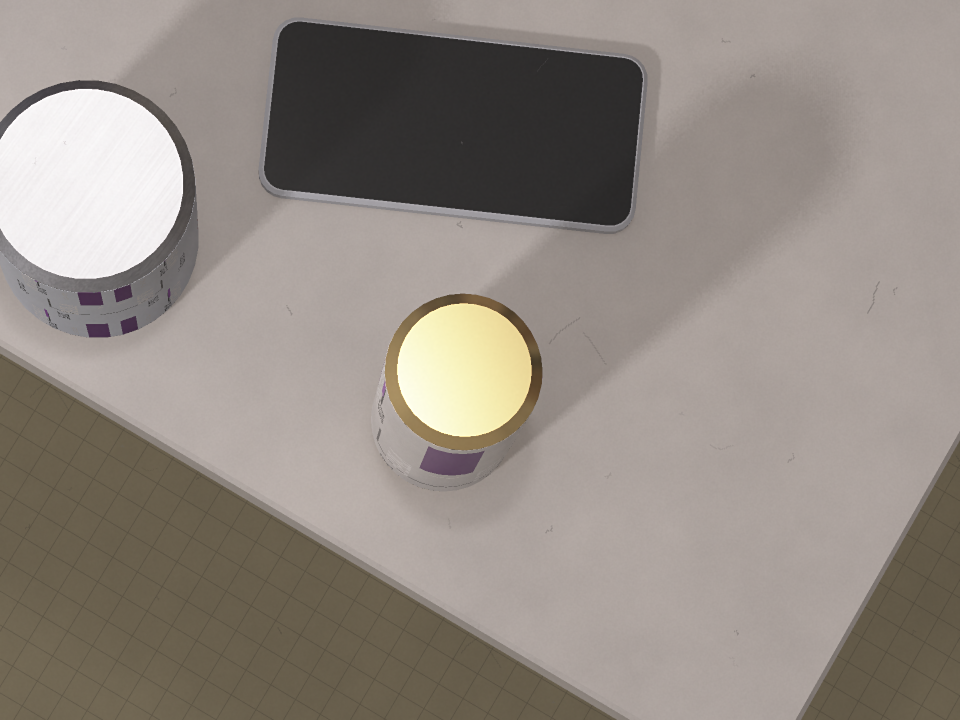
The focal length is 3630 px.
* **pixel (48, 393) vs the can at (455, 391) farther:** Pixel (48, 393)
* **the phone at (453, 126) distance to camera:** 1.4 metres
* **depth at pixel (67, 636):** 2.0 metres
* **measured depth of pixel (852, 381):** 1.4 metres
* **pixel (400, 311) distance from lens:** 1.3 metres
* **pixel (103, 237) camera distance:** 1.2 metres
